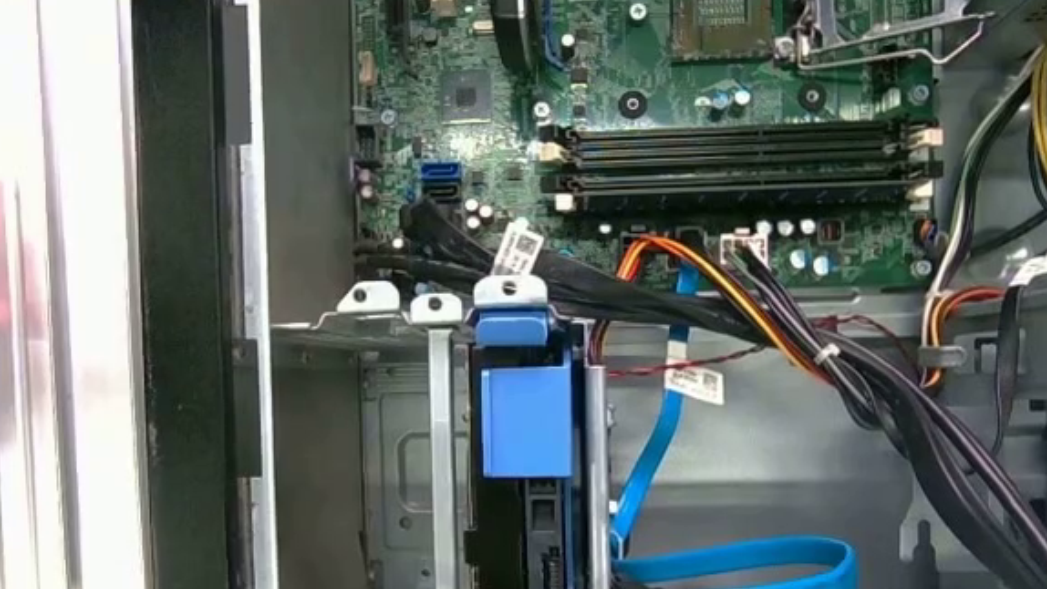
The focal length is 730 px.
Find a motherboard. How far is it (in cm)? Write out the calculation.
Pixel: (602, 93)
Edges: (354, 118), (932, 118)
Span in the image = 932 - 354 = 578 px
True span ≈ 24.3 cm
Depth = focal length · true span / span in the image = 730 · 24.3 / 578 = 30.7 cm
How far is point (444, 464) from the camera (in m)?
0.178
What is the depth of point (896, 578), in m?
0.322
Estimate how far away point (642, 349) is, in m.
0.324
